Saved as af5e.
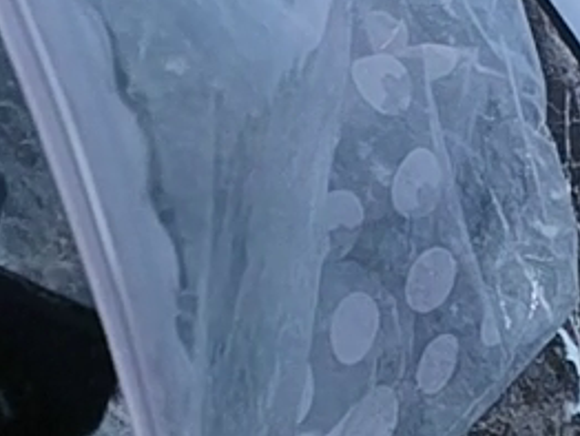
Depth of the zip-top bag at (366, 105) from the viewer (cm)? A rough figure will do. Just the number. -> 35
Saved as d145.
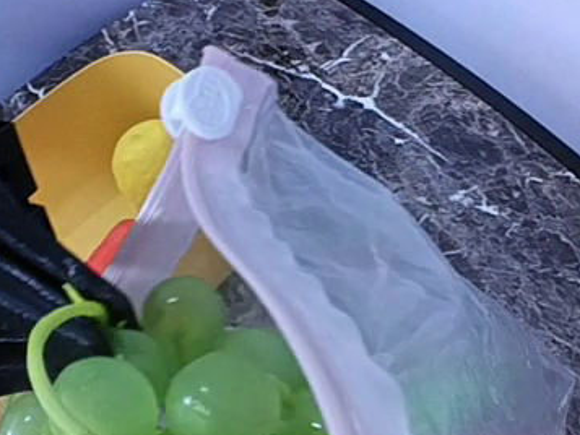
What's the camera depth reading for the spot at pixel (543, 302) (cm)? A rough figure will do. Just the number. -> 40
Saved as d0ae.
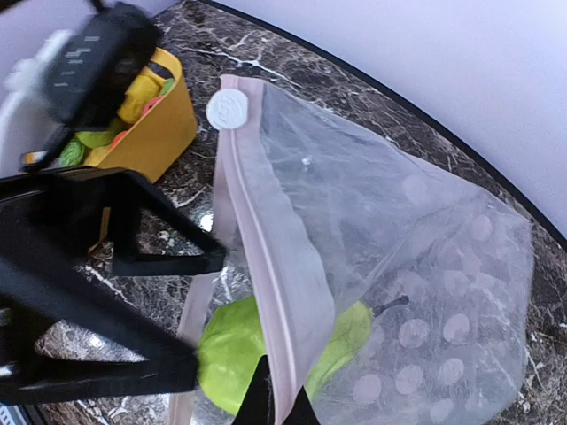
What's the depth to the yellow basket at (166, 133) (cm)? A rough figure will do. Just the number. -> 34
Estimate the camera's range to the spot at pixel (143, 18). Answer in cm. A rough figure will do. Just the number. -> 9
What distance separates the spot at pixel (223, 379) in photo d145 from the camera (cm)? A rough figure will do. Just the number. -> 9
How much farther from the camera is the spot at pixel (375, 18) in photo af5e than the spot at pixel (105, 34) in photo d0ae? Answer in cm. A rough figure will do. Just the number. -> 28
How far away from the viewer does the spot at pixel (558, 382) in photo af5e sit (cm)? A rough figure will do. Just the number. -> 38
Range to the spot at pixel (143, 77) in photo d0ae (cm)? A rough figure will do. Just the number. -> 40
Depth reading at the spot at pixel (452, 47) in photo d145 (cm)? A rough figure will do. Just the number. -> 55
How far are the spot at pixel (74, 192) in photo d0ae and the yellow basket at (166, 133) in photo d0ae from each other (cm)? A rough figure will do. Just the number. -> 24
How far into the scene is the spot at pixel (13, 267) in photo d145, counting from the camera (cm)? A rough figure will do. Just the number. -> 10
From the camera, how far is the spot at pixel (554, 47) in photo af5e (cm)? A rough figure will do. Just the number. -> 43
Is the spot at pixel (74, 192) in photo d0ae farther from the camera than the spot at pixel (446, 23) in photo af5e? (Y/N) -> N
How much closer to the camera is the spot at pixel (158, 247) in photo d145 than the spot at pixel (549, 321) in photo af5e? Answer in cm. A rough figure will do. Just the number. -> 27
